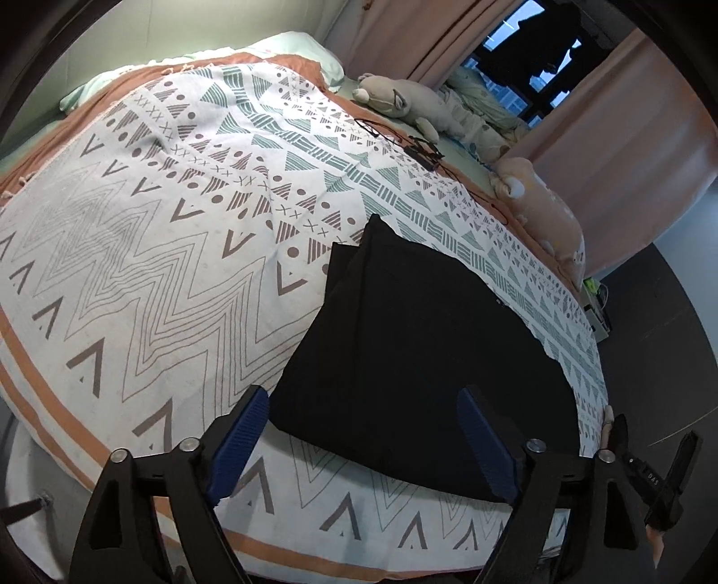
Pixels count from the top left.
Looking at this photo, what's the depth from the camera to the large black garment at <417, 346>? Roughly 305 mm
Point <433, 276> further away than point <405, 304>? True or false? True
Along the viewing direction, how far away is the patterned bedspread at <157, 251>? Roughly 208 mm
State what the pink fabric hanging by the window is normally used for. Covering the window
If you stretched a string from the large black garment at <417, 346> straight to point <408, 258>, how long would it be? Roughly 138 mm
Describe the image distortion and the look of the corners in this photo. The wide-angle view bends straight lines, and some of the corners are dark.
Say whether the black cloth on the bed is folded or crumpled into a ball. Folded, lying flat
